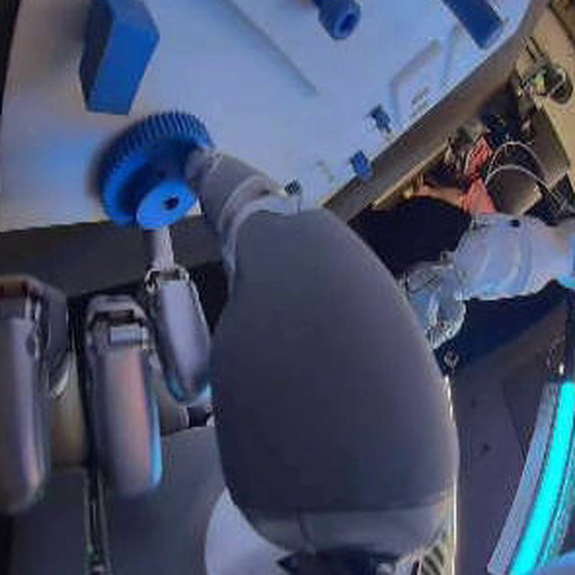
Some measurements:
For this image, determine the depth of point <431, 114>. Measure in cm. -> Looks like 32.8 centimetres.
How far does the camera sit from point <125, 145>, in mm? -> It's about 87 millimetres away.
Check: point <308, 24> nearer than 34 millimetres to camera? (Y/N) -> N
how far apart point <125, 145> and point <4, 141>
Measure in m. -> Looks like 0.049 metres.
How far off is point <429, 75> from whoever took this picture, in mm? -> About 194 millimetres.
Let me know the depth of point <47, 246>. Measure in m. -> 0.110 metres, roughly.
